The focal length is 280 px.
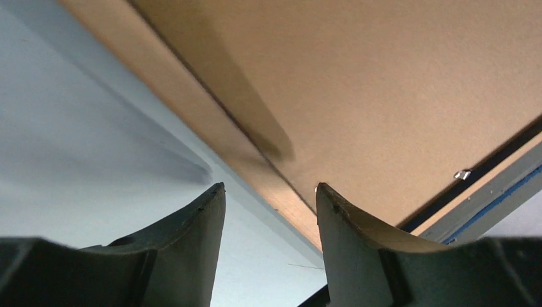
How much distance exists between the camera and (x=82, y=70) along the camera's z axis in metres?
0.103

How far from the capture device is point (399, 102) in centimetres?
16.9

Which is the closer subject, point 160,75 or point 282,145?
point 160,75

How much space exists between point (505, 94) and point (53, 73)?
0.934ft

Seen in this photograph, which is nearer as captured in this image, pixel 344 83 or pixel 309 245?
pixel 344 83

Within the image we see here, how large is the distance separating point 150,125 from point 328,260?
9.8 centimetres

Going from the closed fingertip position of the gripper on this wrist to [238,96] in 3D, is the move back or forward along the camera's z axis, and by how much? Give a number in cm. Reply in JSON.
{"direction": "back", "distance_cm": 1.9}

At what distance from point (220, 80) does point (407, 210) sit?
20.6 centimetres

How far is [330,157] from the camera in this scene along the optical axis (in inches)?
6.86

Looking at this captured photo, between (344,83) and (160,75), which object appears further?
(344,83)

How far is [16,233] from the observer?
12.7 cm

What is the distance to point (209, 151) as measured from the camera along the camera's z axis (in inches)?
5.65

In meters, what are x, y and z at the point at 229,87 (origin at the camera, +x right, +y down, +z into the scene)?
(-0.020, -0.030, 0.127)

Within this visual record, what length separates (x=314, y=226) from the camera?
0.656ft

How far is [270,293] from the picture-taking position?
24.5 centimetres

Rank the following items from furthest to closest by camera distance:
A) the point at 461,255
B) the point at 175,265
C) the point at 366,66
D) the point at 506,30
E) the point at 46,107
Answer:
1. the point at 506,30
2. the point at 366,66
3. the point at 46,107
4. the point at 175,265
5. the point at 461,255

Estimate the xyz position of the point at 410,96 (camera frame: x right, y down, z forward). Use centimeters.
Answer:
(8.5, -3.6, 17.0)

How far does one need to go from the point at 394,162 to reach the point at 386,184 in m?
0.021

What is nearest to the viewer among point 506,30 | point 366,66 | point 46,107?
point 46,107

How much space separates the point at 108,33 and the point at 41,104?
39 mm

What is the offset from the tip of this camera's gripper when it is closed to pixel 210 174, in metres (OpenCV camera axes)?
(-0.033, -0.007, 0.002)

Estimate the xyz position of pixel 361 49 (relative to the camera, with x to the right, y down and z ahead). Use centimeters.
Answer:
(4.6, -5.4, 14.1)

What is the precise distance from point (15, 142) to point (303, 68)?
0.125 m

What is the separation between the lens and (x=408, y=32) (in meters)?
0.147

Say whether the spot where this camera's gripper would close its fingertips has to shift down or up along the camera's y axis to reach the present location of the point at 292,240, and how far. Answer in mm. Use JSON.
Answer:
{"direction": "down", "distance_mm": 49}

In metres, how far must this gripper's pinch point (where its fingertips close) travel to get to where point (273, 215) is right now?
0.047

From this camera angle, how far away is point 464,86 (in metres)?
0.186
